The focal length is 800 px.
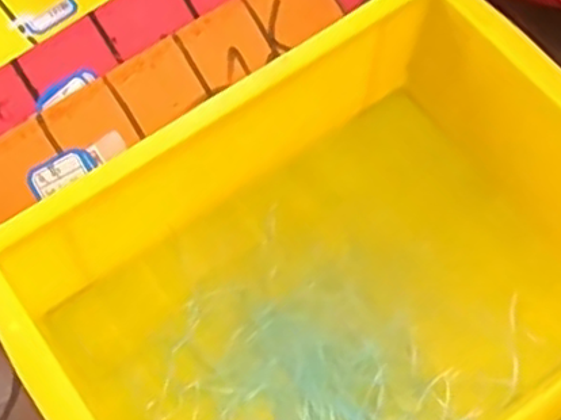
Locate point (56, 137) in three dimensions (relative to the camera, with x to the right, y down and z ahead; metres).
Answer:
(-0.105, -0.034, 0.369)

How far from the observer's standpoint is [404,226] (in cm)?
39.2

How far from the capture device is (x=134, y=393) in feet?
1.131

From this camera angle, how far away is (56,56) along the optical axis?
0.384 meters

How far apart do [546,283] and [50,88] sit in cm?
24.9

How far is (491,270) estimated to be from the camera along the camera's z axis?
38.2 centimetres

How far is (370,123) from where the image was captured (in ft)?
1.367

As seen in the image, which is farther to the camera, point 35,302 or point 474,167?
point 474,167

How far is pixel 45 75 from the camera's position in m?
0.382

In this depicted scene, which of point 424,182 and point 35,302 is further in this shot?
point 424,182

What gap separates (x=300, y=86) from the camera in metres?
0.361

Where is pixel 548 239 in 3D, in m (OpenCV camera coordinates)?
(0.123, 0.014, 0.388)

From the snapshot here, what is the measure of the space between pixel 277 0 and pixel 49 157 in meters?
0.140

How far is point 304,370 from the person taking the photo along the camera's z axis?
0.352 metres

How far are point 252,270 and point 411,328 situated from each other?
77 mm

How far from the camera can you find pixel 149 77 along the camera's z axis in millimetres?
392

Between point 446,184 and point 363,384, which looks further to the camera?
point 446,184

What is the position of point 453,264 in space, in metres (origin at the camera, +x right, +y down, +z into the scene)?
(0.080, 0.026, 0.383)

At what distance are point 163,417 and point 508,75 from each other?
214mm

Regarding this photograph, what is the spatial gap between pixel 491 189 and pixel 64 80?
0.212 meters

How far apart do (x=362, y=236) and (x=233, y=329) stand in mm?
78
